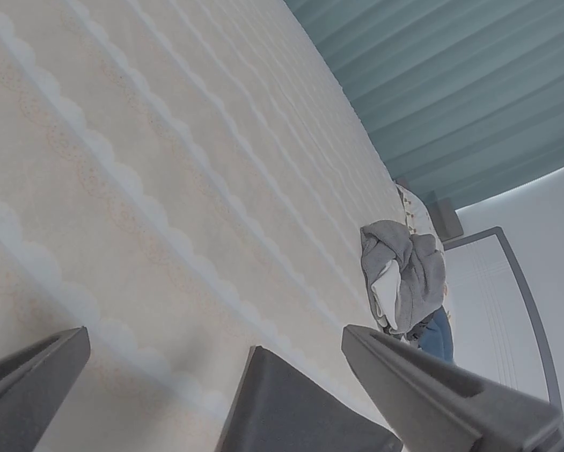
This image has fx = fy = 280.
**distance camera the spot at pixel (284, 228)
A: 31 cm B: 102 cm C: 184 cm D: 56 cm**
A

**Which one is deeper in the image, the spot at pixel (247, 427) or the spot at pixel (429, 138)?
A: the spot at pixel (429, 138) B: the spot at pixel (247, 427)**
A

**What's the distance from my viewpoint to the spot at pixel (80, 122)?
A: 7 cm B: 14 cm**
B

**What's the camera depth reading for the spot at pixel (169, 394)?
A: 9 cm B: 14 cm**
B

**Depth reading at the spot at pixel (415, 41)?
A: 32 cm B: 62 cm C: 121 cm**
C

**Does the spot at pixel (310, 233) fall at a range of less than 90 cm from the camera?
A: No B: Yes**
B

**How much is the distance from the spot at pixel (310, 233) to the spot at pixel (429, 138)?
A: 149 cm B: 211 cm**
A

**What's the 3D distance the spot at pixel (284, 228) to the spot at pixel (415, 41)?
A: 71 cm B: 145 cm C: 34 cm**
B

